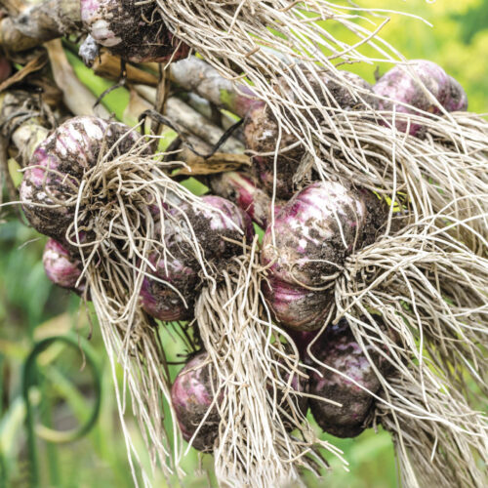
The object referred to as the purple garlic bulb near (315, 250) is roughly 5.7 cm long.
